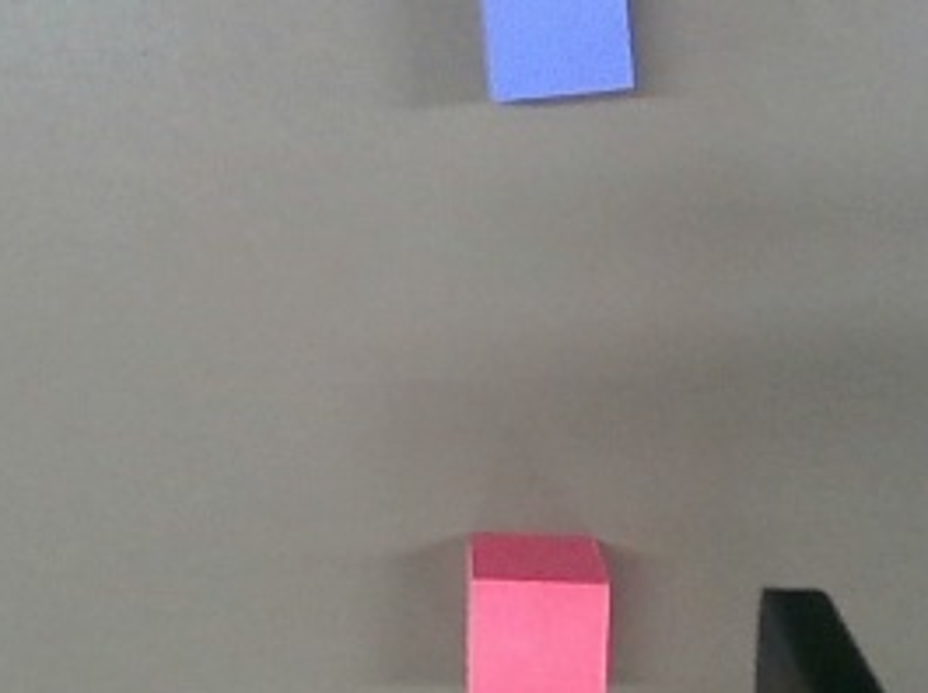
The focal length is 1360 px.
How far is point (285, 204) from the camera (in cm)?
64.2
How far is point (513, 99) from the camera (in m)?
0.588
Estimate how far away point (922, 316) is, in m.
0.647
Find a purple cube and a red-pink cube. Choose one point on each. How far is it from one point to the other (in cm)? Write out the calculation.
Purple cube: at (562, 26), depth ≈ 57.9 cm
Red-pink cube: at (537, 624), depth ≈ 59.9 cm
Difference in the image plane ≈ 26.3 cm
Depth difference = 59.9 - 57.9 = 2.0 cm
Straight-line distance = √(difference in the image plane² + depth difference²) = √(26.3² + 2.0²) = 26.4 cm
